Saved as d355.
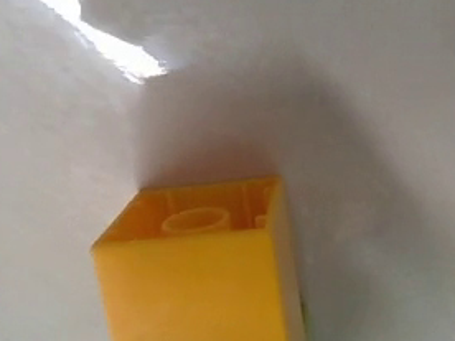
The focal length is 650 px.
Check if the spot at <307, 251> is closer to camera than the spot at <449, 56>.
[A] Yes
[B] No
B
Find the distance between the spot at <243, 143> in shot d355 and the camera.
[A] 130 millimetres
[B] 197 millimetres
A
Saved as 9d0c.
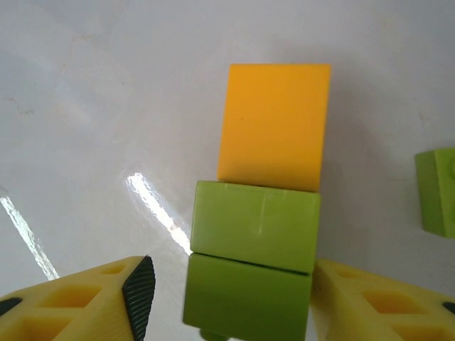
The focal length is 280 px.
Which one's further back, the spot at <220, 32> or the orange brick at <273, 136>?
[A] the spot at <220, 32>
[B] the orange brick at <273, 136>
A
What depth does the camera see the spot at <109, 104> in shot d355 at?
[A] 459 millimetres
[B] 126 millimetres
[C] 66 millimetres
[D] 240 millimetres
B
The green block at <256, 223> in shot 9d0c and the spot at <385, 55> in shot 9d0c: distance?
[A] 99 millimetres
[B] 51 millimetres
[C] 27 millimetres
A
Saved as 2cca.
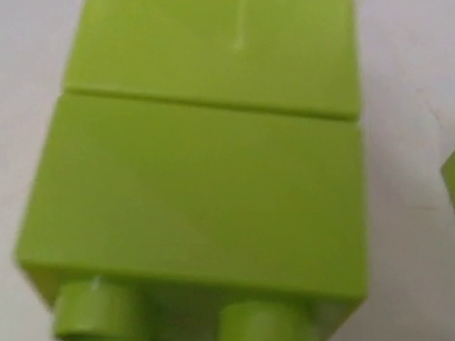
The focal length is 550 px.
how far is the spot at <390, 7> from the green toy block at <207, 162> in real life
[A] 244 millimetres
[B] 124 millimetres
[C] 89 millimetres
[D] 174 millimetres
B
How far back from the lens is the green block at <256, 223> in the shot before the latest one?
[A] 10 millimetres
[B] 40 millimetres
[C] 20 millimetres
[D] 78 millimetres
D
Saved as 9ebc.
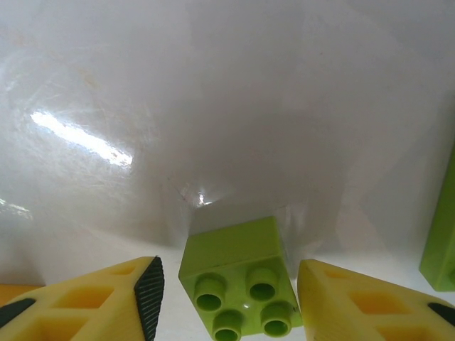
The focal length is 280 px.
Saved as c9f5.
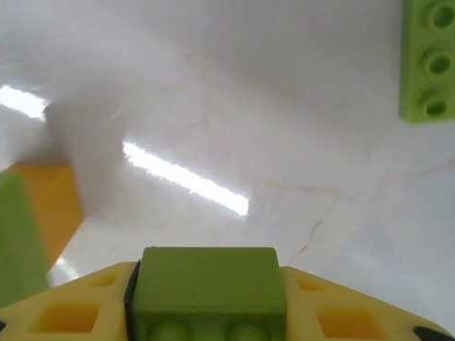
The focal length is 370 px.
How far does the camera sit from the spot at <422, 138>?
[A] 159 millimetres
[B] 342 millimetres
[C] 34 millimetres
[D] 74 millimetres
A
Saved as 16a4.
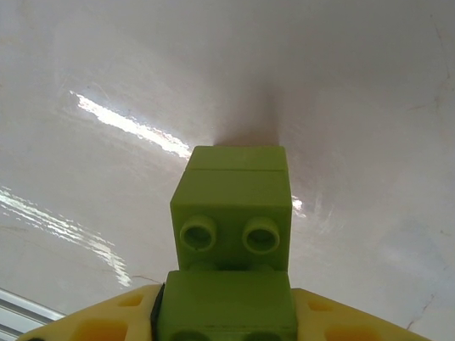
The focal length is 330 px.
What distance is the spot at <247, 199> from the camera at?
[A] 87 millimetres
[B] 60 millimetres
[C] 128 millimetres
A
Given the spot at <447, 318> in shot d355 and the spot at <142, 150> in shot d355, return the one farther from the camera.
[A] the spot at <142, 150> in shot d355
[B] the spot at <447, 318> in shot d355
B
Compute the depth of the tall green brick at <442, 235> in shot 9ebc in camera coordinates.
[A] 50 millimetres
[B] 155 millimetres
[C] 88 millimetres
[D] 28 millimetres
C
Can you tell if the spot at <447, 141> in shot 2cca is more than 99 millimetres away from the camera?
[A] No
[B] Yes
B
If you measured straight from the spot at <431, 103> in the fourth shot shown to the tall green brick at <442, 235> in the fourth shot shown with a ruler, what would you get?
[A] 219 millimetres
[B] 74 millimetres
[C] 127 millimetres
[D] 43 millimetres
D
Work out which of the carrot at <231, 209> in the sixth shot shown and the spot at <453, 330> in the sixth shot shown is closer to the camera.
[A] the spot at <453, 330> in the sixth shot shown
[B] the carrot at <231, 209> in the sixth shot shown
B
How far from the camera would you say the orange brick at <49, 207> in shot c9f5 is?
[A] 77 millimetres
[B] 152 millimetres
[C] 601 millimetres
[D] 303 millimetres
B
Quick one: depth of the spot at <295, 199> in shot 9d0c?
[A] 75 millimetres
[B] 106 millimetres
A
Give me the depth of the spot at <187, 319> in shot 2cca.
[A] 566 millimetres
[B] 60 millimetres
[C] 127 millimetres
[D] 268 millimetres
B
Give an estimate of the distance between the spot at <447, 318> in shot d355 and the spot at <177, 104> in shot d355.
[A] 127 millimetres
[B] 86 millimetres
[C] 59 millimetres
B
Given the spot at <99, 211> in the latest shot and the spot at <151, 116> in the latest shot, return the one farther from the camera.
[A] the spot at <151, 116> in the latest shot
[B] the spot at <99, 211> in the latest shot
B
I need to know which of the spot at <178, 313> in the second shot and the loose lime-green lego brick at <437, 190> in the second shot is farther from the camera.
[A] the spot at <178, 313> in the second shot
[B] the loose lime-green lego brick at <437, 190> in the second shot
A
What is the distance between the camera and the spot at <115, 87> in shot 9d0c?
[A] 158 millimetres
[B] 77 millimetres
A
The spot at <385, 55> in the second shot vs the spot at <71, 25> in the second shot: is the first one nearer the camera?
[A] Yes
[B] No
A
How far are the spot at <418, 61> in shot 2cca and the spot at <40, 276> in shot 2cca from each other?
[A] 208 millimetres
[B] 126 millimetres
B
